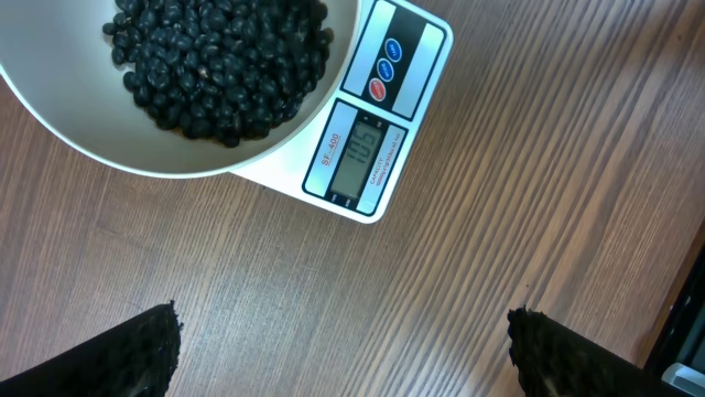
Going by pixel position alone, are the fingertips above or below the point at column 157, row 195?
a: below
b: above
a
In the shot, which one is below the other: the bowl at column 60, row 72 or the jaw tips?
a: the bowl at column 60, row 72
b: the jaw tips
b
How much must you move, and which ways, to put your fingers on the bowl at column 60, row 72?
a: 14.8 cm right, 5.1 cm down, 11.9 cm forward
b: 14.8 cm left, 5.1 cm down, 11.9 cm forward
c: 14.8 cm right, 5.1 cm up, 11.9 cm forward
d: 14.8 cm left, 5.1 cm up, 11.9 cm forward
d
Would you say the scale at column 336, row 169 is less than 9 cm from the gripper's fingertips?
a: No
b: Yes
a
